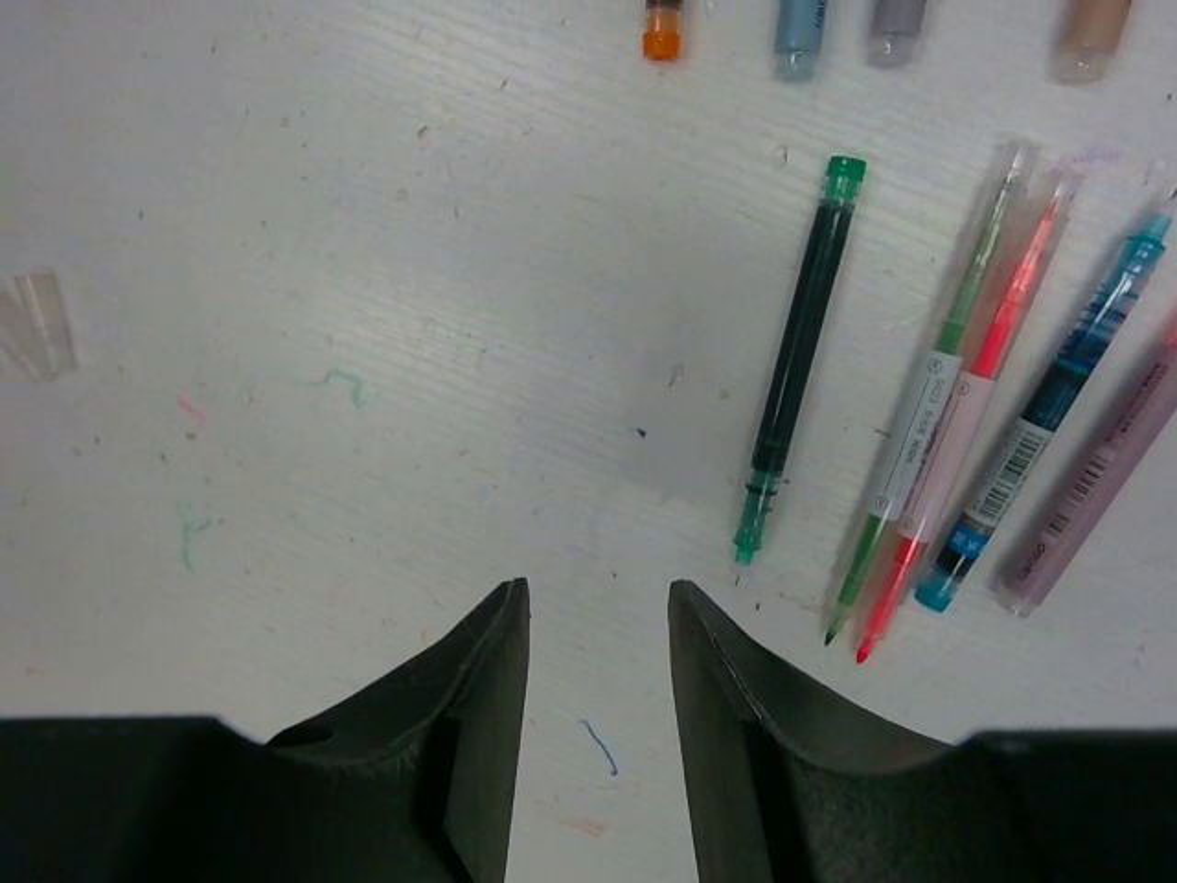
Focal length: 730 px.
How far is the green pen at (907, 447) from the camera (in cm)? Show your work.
True size ≈ 14.4 cm
Edges: (834, 638), (1024, 143)
Apparent size = √((1024 − 834)² + (638 − 143)²) = 530 px
Distance from the camera = focal length × true size ÷ apparent size = 730 × 14.4 ÷ 530 = 19.8 cm
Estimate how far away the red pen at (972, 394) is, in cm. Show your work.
True size ≈ 14.4 cm
Edges: (859, 663), (1067, 171)
Apparent size = √((1067 − 859)² + (663 − 171)²) = 534 px
Distance from the camera = focal length × true size ÷ apparent size = 730 × 14.4 ÷ 534 = 19.7 cm
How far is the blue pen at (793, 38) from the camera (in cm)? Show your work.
True size ≈ 1.1 cm
Edges: (777, 36), (821, 42)
Apparent size = √((821 − 777)² + (42 − 36)²) = 44 px
Distance from the camera = focal length × true size ÷ apparent size = 730 × 1.1 ÷ 44 = 18.3 cm
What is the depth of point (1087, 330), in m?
0.18
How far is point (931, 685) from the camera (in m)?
0.22
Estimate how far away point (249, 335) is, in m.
0.23
